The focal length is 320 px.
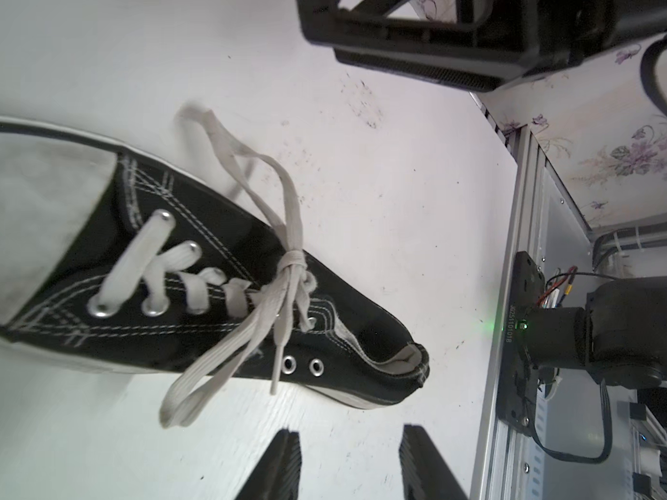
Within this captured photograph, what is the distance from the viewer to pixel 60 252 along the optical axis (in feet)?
0.380

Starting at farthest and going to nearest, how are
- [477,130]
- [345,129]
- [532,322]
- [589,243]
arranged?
[589,243], [477,130], [532,322], [345,129]

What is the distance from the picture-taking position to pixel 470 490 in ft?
0.926

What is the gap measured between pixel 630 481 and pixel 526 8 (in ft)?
2.627

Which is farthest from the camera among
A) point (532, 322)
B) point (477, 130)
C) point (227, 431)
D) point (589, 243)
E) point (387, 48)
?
point (589, 243)

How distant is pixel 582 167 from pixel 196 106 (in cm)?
60.9

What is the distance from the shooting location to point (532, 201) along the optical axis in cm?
46.9

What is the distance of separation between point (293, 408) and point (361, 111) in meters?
0.223

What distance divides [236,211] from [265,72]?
11.2cm

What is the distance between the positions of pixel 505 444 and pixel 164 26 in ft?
1.431

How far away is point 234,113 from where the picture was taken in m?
0.207

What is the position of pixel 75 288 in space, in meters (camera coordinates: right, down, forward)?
(-0.088, 0.012, 0.116)

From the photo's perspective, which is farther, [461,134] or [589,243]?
[589,243]

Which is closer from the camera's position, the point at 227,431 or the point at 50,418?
the point at 50,418

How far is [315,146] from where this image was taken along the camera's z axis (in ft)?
0.793

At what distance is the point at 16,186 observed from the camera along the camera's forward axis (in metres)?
0.114

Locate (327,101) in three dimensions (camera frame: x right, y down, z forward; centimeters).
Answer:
(-0.4, -10.8, 25.6)

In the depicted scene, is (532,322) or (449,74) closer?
(449,74)

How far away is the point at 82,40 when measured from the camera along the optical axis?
16.7 centimetres

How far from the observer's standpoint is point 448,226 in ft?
1.072

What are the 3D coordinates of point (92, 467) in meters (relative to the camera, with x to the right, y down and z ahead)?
(-0.101, 0.086, 0.141)

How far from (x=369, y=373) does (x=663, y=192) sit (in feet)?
2.090

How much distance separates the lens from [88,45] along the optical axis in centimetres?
16.7
